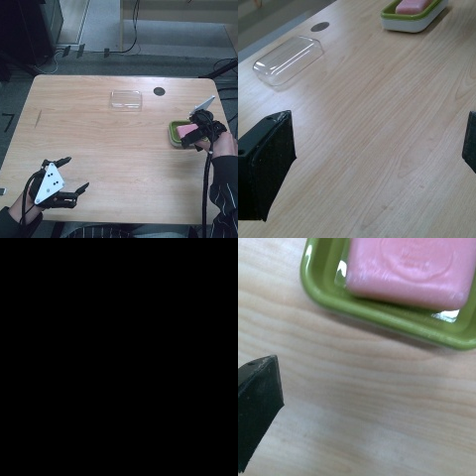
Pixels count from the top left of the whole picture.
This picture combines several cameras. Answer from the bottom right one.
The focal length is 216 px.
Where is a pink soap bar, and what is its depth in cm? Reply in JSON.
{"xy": [412, 268], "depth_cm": 12.3}
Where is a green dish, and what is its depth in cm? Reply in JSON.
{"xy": [398, 324], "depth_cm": 13.4}
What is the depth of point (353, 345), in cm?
16.9
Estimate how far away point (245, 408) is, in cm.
6.6
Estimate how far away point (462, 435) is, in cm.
18.4
